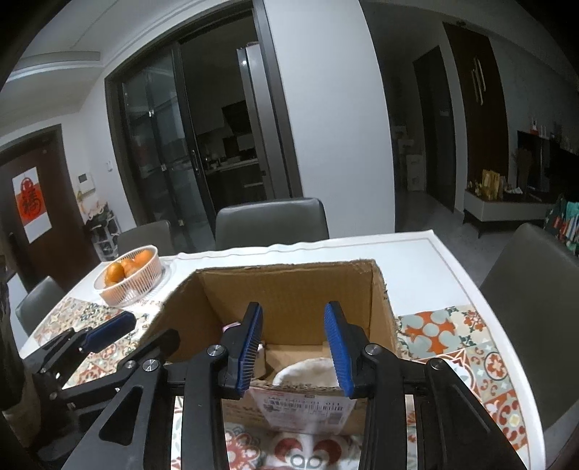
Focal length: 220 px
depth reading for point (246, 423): 19cm
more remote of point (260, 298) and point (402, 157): point (402, 157)
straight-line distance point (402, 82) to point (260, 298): 386cm
